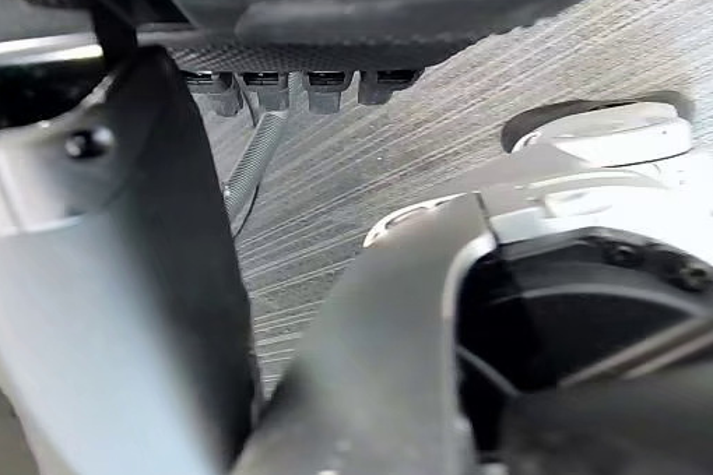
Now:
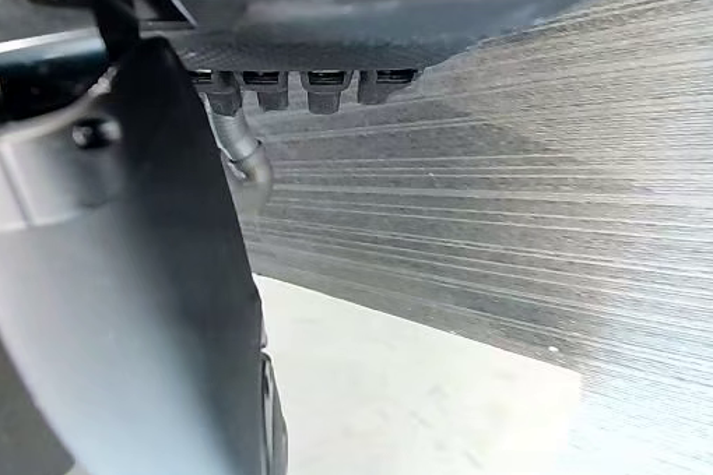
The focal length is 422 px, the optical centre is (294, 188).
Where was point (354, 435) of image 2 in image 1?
out of view
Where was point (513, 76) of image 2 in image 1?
[436, 195]
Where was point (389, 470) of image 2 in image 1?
out of view
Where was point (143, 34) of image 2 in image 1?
on the gripper
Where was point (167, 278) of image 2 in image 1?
on the gripper
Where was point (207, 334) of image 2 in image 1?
on the gripper
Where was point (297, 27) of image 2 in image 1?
on the gripper
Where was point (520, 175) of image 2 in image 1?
hidden
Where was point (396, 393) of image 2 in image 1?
out of view
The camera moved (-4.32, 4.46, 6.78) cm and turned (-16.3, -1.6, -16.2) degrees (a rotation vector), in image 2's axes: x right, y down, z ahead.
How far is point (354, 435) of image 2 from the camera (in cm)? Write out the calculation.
In image 1: out of view, so can't triangulate
Depth by eye ~ 50.3 cm
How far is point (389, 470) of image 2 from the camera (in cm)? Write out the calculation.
In image 1: out of view, so can't triangulate
Depth by eye ~ 45.1 cm
